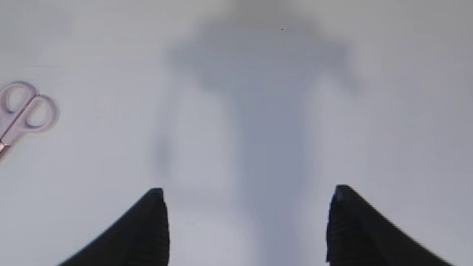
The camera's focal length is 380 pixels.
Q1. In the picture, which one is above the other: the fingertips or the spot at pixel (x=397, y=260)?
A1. the fingertips

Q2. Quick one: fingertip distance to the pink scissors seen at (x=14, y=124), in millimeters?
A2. approx 316 mm

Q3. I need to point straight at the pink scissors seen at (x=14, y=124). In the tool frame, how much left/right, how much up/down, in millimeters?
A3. left: 207 mm, then down: 79 mm

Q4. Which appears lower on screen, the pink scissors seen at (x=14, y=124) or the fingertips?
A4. the fingertips

